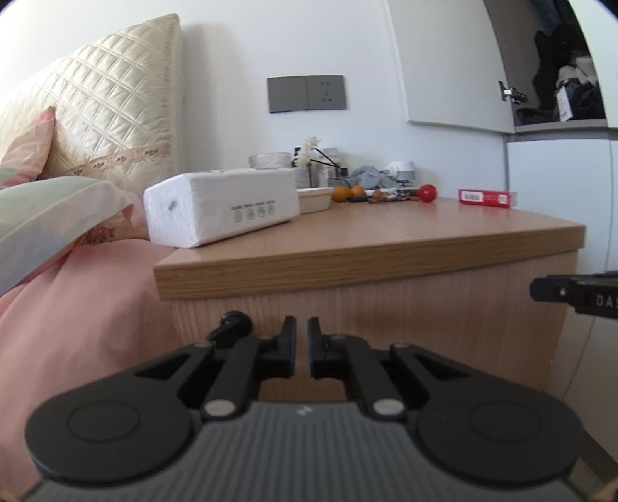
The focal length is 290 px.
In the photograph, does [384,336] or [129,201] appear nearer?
[384,336]

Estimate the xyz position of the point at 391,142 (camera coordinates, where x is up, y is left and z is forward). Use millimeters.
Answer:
(266, -196, 609)

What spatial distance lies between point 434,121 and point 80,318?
2.446 feet

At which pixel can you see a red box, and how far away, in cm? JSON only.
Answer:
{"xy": [486, 198], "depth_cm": 34.5}

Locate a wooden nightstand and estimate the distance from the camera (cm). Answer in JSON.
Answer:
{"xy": [386, 239], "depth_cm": 18.7}

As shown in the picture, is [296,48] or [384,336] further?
[296,48]

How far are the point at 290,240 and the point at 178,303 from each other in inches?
3.71

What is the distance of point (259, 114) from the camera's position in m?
0.566

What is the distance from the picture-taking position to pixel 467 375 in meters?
0.068

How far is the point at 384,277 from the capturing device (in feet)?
0.609

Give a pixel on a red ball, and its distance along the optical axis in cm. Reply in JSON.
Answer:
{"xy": [428, 192], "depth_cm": 41.4}

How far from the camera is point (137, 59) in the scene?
1.278 ft

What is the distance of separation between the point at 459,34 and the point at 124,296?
0.919m

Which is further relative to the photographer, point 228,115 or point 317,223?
point 228,115

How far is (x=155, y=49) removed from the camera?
40.3 cm

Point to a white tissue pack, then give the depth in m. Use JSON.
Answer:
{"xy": [222, 206], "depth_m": 0.223}

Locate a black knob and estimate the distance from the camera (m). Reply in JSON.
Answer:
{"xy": [233, 322], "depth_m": 0.183}

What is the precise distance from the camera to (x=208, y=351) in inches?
3.51

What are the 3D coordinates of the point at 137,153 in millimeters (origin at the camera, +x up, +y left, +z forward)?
(187, 307, 428)

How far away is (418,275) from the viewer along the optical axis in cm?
19.3

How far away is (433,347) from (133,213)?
0.377 meters

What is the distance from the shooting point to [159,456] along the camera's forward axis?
39mm
